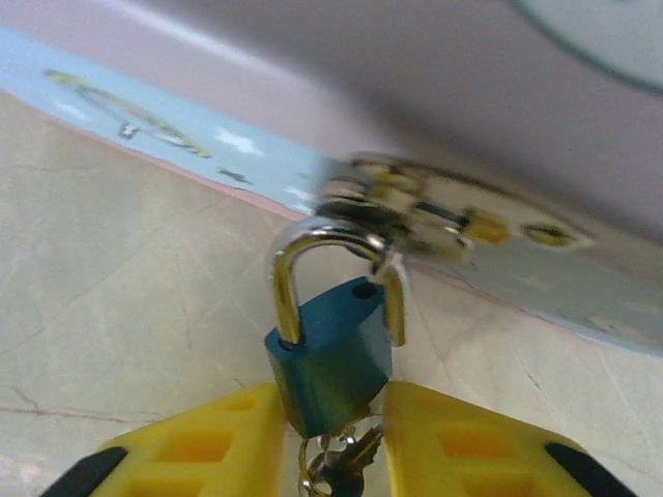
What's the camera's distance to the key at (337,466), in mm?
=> 92 millimetres.
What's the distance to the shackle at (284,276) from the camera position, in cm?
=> 7.0 centimetres.
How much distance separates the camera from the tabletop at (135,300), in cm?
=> 9.3 centimetres.
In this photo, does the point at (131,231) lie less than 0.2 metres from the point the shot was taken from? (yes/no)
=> Yes.
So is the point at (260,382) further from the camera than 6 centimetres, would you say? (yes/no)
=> Yes.
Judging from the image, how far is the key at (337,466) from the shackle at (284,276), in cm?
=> 5.1 centimetres.
